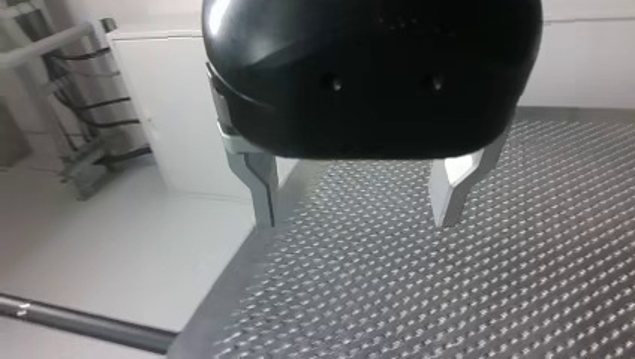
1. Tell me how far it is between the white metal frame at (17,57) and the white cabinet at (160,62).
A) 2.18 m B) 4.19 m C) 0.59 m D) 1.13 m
C
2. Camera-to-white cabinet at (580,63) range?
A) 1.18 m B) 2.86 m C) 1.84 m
A
